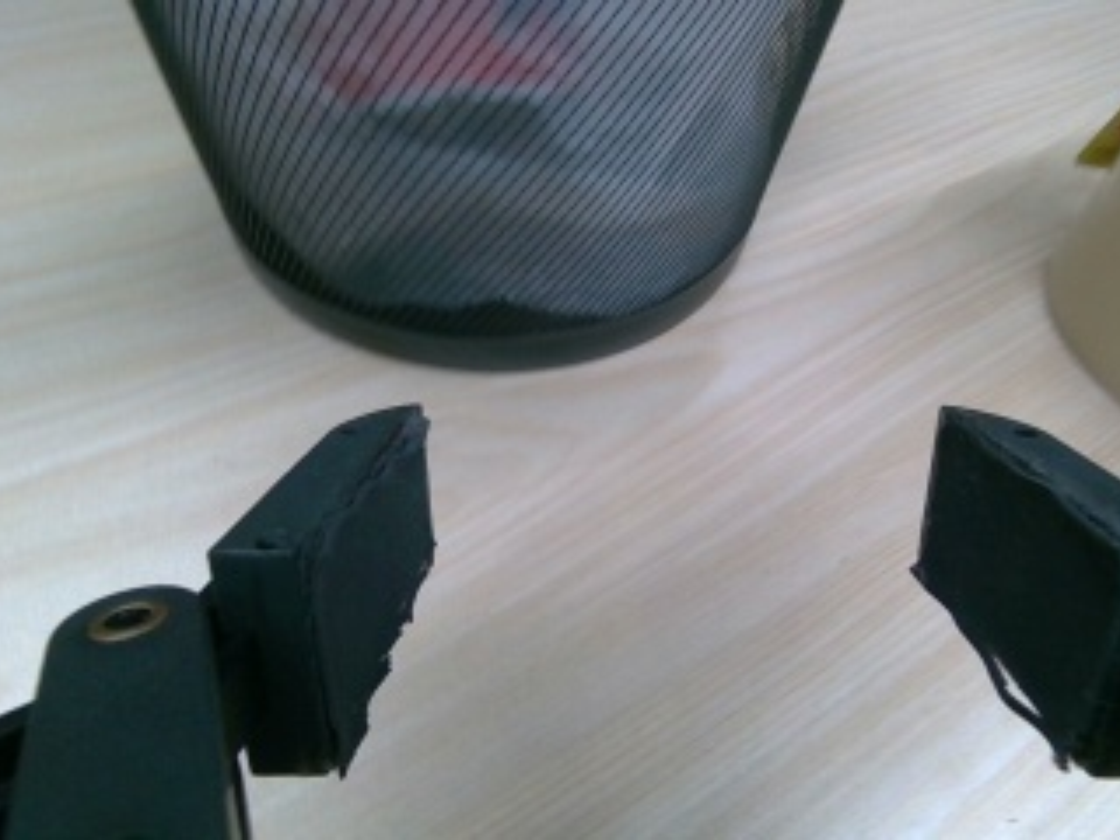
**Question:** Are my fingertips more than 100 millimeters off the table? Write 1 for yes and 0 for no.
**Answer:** 0

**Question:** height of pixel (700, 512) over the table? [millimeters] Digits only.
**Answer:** 0

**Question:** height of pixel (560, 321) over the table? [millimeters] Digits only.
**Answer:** 16

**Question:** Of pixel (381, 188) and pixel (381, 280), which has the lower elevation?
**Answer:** pixel (381, 280)

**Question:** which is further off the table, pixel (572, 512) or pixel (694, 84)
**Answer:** pixel (694, 84)

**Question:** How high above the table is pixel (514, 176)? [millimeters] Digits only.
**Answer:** 62

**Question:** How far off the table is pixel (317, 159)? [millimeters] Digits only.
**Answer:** 60

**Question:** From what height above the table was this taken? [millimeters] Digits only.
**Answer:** 177

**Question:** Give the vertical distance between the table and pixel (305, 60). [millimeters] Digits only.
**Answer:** 86

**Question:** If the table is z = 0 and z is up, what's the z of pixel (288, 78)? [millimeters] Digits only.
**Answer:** 80

